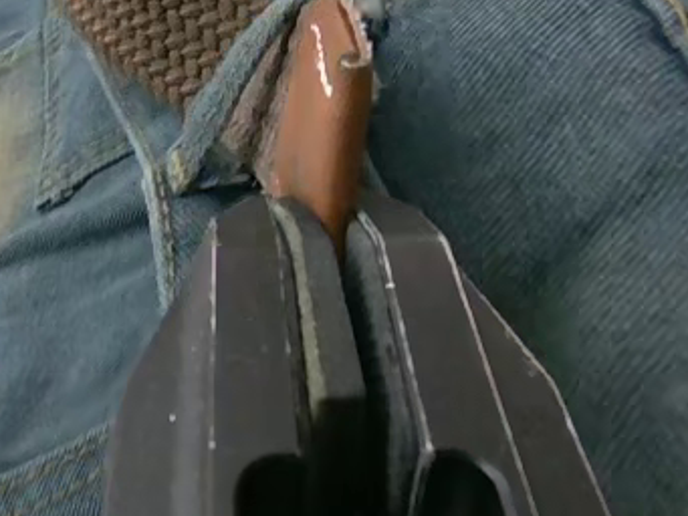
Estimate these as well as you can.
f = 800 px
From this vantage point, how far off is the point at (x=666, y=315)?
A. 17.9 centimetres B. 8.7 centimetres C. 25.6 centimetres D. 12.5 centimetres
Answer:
B
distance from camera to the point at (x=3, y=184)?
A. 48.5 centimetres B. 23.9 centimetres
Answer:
B
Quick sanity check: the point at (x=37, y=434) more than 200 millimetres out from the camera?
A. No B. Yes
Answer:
A
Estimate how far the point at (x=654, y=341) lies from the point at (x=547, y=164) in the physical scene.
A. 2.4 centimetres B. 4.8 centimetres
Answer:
A
